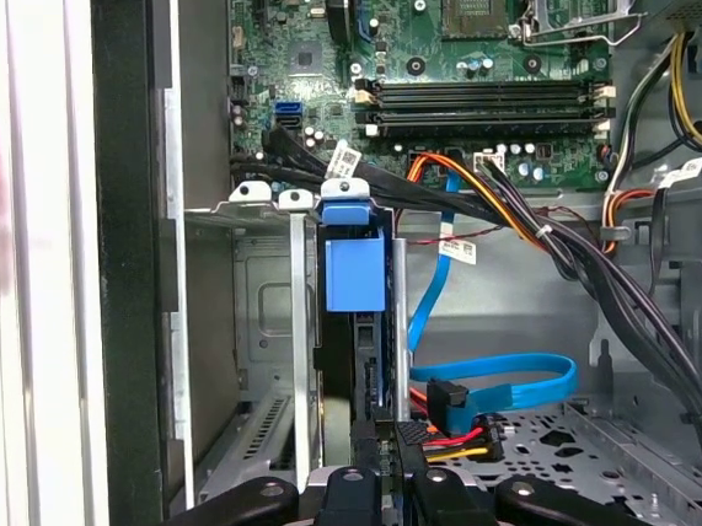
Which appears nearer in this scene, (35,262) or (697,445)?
(697,445)

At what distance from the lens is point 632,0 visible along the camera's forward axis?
0.930 feet

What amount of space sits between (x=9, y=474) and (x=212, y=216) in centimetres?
29.1

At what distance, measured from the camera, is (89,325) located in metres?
0.342

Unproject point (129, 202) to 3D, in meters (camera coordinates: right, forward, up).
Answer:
(-0.073, 0.161, 0.020)

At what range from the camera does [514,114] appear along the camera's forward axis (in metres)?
0.302

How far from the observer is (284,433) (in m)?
0.257

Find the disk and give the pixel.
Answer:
(354, 282)

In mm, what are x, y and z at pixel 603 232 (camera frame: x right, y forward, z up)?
(156, 299, 19)

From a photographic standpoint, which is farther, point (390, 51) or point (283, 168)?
point (390, 51)

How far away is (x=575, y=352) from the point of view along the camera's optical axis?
13.15 inches

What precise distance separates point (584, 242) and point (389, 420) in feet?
0.522

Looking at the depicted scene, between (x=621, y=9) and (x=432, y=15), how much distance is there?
11.3 centimetres

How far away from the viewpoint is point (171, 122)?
166mm

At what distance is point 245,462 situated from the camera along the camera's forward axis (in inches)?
8.72

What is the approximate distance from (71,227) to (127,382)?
22.3 cm

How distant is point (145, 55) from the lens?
159 millimetres

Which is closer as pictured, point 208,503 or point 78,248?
point 208,503
